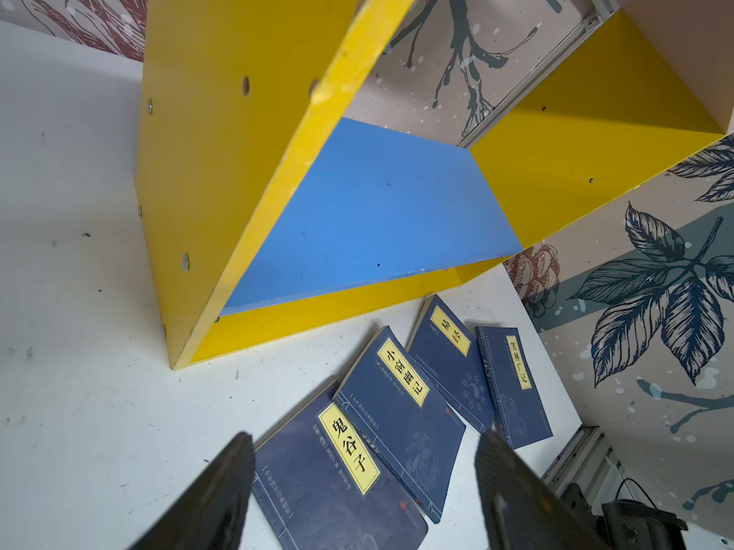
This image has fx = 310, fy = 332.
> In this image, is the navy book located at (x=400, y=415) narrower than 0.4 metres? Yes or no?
yes
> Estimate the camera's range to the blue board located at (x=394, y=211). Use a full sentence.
The blue board located at (x=394, y=211) sits 0.358 metres from the camera.
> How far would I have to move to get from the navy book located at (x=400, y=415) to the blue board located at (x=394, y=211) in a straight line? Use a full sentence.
As the crow flies, the navy book located at (x=400, y=415) to the blue board located at (x=394, y=211) is 0.240 metres.
